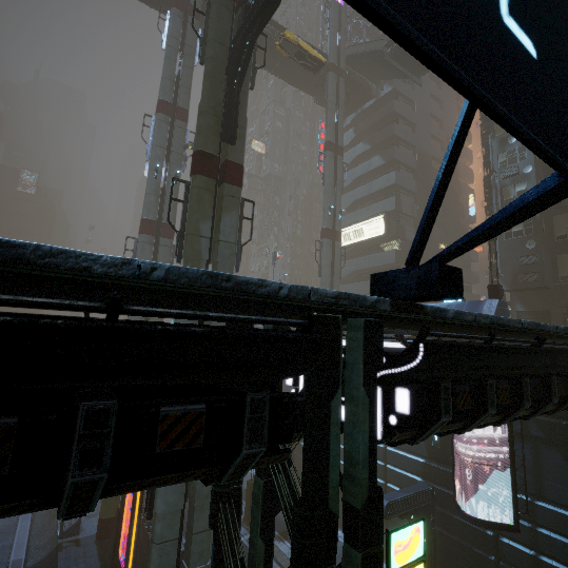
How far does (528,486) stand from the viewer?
13364mm

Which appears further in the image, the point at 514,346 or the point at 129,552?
the point at 129,552

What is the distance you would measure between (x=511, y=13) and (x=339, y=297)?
219cm

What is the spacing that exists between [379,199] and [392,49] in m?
15.1

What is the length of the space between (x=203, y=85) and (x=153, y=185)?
10515 millimetres

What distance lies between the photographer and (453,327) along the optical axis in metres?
6.88

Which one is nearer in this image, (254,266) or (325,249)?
(325,249)

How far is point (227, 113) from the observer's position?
47.6ft

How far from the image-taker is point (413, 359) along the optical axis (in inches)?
185

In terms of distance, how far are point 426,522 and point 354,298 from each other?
18.1 metres

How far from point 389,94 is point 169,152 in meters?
29.1

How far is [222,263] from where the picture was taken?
14058mm

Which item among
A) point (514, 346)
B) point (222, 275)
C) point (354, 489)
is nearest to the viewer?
point (222, 275)

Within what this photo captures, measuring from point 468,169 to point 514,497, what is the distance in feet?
144

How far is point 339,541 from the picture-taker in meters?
20.4

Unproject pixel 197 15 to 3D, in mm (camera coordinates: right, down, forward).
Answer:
(-6792, -21349, 26583)

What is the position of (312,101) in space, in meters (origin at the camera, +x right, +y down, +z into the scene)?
(6.12, -38.56, 69.87)

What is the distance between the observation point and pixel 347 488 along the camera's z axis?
4.65 m

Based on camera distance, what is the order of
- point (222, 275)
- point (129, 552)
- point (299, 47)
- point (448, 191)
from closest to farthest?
point (222, 275)
point (129, 552)
point (299, 47)
point (448, 191)

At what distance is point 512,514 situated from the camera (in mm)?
13213

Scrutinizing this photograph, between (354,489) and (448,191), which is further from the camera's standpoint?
(448,191)

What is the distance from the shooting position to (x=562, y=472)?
12487 millimetres

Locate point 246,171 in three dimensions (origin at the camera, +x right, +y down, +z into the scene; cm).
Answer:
(-794, -2421, 7187)
